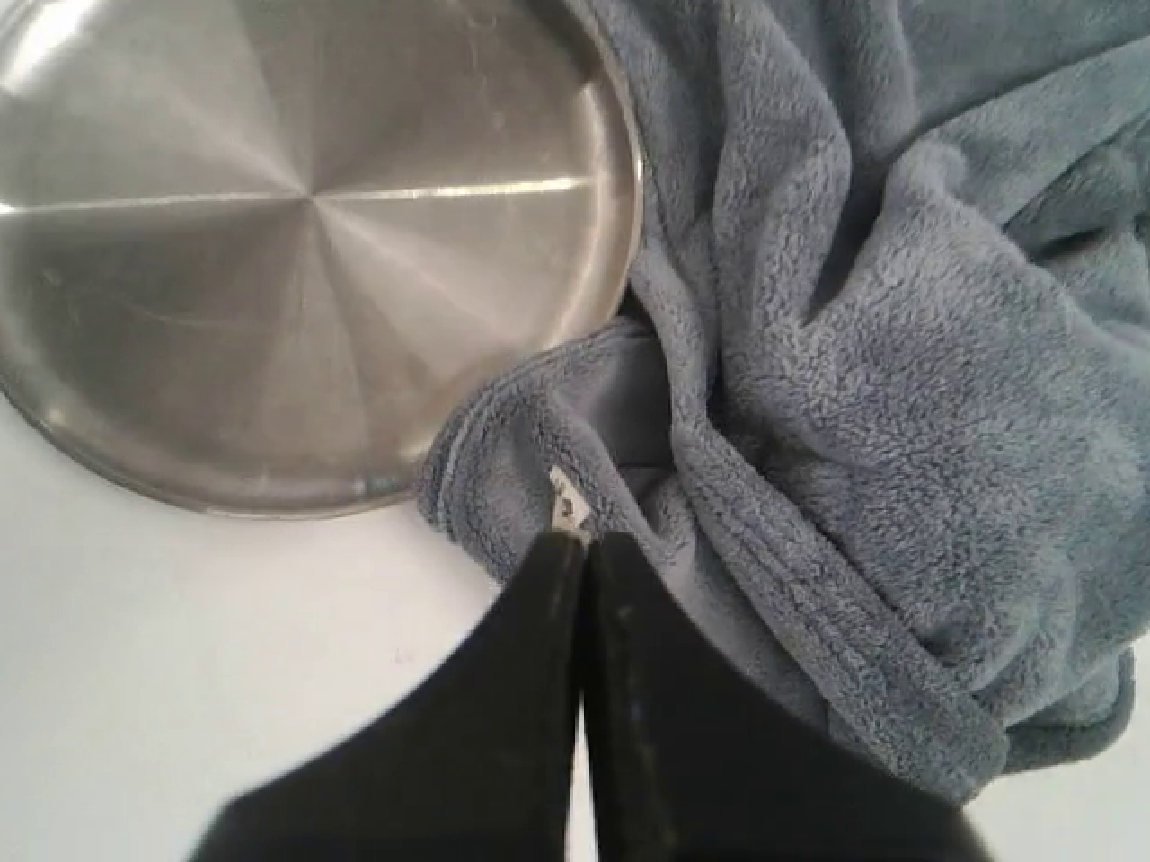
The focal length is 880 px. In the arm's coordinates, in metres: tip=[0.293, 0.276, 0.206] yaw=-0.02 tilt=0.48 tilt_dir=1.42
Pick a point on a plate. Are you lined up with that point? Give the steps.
Plate: at (304, 236)
Spot straight below the gripper: (526, 552)
Gap right in the image: about -0.088 m
Gap up in the image: about 0.120 m
Image right, in the arm's axes = (cos(yaw), sin(yaw)) = (cos(-0.02), sin(-0.02)) = (1.000, -0.020)
Image up, in the arm's axes = (-sin(yaw), cos(yaw)) = (0.020, 1.000)
Move = gap right * image right + gap up * image up = -0.088 * (1.000, -0.020) + 0.120 * (0.020, 1.000) = (-0.086, 0.122) m
Target = tip + move = (0.293, 0.276) + (-0.086, 0.122) = (0.207, 0.398) m
Distance to move = sqrt((-0.086)^2 + 0.122^2) = 0.149 m
Lined up (within 0.02 m)? 0.149 >= 0.02, so no
